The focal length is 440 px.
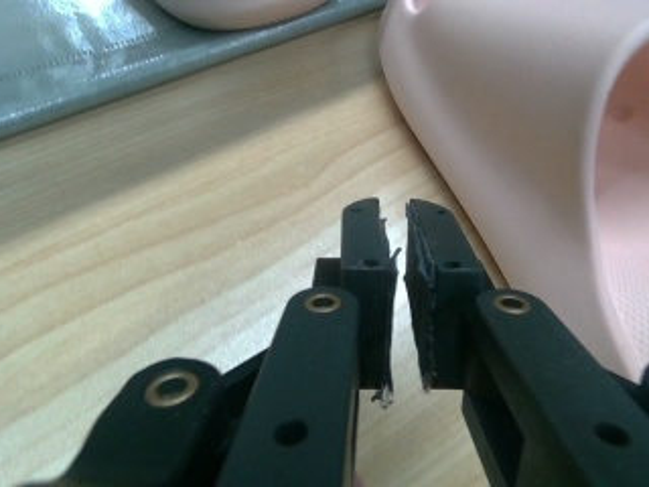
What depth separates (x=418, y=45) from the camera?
167mm

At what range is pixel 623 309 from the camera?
0.386 feet

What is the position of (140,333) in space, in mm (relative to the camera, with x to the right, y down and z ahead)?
(-55, 28, 139)

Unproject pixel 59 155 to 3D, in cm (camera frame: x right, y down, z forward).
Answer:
(-9.7, -3.3, 17.2)

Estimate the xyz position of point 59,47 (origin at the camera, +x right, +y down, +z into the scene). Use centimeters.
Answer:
(-11.1, -8.3, 19.6)

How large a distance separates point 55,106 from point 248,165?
0.077 m

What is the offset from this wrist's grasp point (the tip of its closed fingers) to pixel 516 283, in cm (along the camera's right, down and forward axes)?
(4.4, 1.1, 3.2)

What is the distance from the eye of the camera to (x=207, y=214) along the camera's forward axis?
0.532 feet

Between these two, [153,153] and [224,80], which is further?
[224,80]

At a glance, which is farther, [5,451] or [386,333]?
[5,451]

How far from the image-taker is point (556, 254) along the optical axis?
12.5 cm

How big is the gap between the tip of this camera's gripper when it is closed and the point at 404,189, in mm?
67

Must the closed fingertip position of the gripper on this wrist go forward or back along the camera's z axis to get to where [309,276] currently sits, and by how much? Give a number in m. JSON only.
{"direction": "forward", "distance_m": 0.041}

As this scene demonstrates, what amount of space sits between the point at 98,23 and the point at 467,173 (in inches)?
6.98

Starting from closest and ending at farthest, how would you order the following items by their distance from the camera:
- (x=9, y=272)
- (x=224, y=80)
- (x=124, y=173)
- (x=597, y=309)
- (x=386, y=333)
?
(x=386, y=333) → (x=597, y=309) → (x=9, y=272) → (x=124, y=173) → (x=224, y=80)

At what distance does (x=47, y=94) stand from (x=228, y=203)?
86 mm

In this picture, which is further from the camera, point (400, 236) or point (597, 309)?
point (400, 236)

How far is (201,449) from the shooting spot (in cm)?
5.5

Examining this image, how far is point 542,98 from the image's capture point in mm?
116

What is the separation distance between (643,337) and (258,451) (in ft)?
0.380

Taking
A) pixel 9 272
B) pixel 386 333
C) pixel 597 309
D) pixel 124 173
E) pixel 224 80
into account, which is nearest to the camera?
pixel 386 333

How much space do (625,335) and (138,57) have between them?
0.208 meters

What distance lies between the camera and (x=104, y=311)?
142 mm

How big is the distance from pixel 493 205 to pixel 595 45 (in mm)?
56

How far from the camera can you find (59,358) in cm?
13.5

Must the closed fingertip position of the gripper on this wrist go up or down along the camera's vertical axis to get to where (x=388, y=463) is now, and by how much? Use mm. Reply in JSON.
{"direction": "down", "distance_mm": 60}

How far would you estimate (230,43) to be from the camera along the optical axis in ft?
0.654
